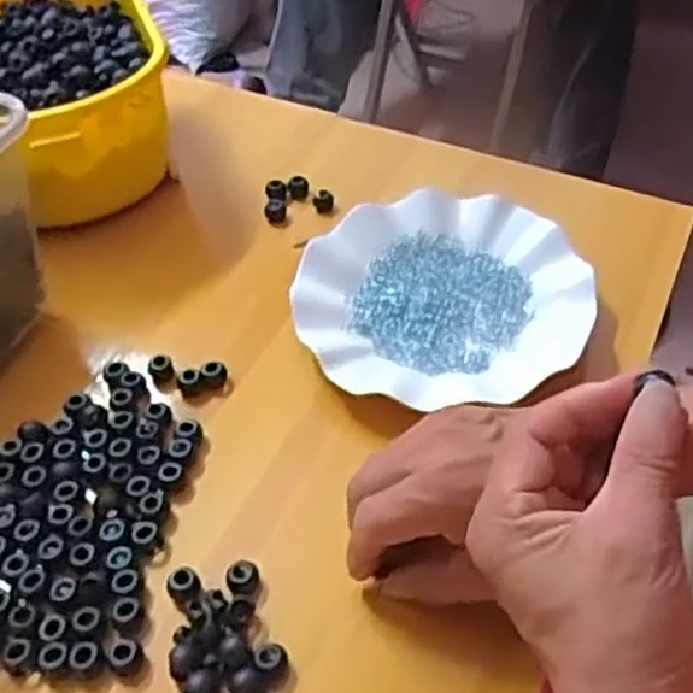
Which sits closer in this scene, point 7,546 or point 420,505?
point 420,505

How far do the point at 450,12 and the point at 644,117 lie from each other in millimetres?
505

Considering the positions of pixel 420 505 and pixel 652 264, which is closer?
pixel 420 505

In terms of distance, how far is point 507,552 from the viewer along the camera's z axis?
0.303m

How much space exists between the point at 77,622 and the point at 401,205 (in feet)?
1.064

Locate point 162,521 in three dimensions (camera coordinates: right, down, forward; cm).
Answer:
(-9.0, 8.7, 45.2)

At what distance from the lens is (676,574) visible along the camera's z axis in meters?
0.274

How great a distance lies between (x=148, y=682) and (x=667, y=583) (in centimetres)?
24.3

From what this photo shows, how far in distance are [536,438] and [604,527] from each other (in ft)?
0.136

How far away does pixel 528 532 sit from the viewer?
0.300 metres

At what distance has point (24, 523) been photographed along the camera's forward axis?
1.484 feet

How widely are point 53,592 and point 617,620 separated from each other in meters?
0.269

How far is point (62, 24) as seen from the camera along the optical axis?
631 mm

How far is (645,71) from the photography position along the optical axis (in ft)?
5.638

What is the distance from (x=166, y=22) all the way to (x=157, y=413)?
58.12 inches

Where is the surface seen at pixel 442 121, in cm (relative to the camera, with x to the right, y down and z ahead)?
(21.9, -49.3, 181.8)

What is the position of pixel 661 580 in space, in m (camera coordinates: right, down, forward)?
(0.104, 0.076, 0.274)

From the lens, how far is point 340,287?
0.547 meters

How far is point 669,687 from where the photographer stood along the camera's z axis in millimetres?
270

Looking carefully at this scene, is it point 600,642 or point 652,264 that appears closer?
point 600,642

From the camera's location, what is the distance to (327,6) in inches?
56.98

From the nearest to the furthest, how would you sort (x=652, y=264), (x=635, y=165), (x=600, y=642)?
(x=600, y=642) < (x=652, y=264) < (x=635, y=165)

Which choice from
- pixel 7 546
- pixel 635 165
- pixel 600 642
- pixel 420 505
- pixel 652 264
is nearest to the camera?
pixel 600 642
